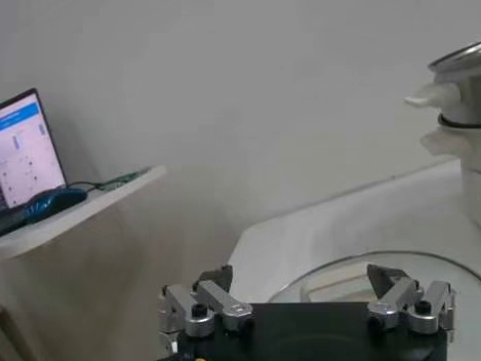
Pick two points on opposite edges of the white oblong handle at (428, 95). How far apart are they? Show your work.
Physical span ≈ 5.5 cm
Edge pixels: (411, 95), (461, 95)
Span in the image = 461 − 411 = 50 px
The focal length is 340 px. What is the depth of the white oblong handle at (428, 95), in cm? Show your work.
Depth = focal length × physical span ÷ span in the image = 340 × 5.5 ÷ 50 = 37.4 cm
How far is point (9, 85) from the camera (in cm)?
79.7
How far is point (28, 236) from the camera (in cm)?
38.7
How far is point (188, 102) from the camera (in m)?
0.75
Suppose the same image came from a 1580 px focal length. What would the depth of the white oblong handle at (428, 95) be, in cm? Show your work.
Depth = focal length × physical span ÷ span in the image = 1580 × 5.5 ÷ 50 = 173.8 cm
